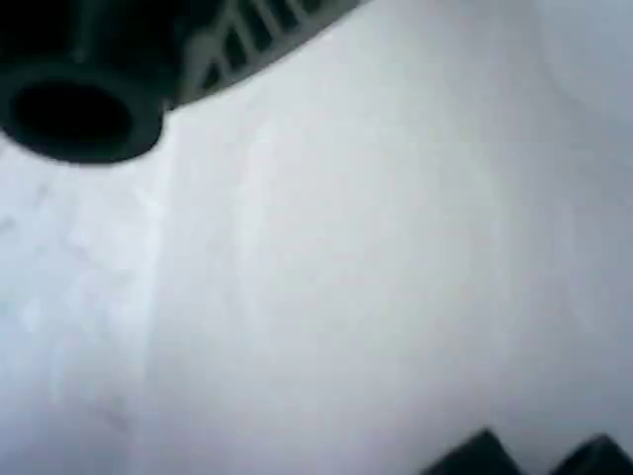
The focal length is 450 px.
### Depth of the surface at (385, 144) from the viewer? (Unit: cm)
Looks like 9.7 cm.

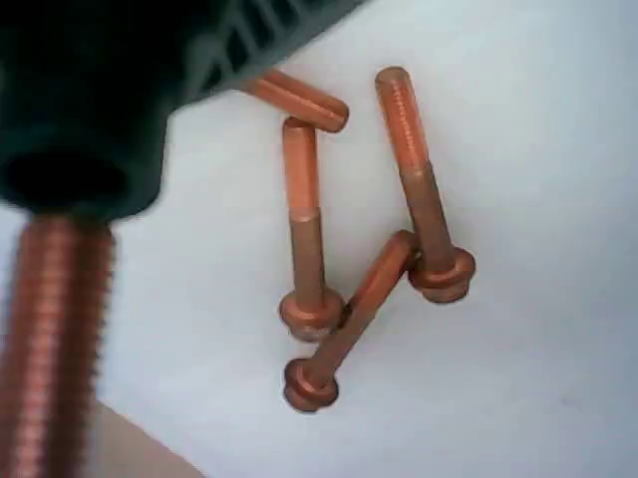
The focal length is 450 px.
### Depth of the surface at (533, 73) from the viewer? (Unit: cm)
Looks like 14.2 cm.

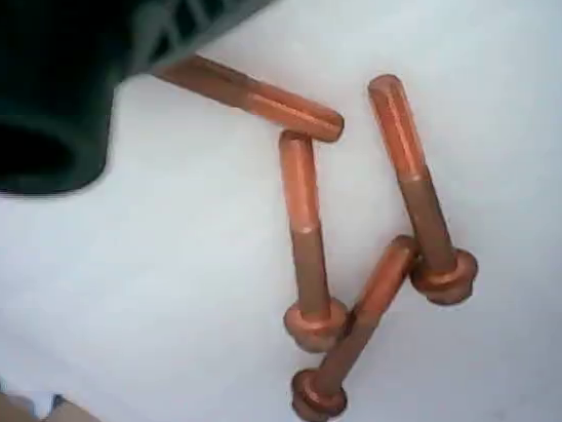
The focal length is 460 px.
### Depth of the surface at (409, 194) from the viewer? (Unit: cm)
Looks like 14.5 cm.

